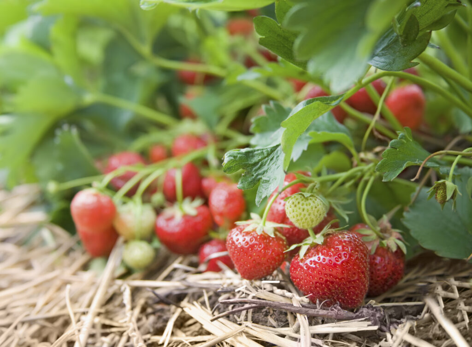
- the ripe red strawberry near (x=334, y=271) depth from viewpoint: 9.9 in
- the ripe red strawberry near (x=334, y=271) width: 1.4 in
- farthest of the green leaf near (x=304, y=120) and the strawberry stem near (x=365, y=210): the strawberry stem
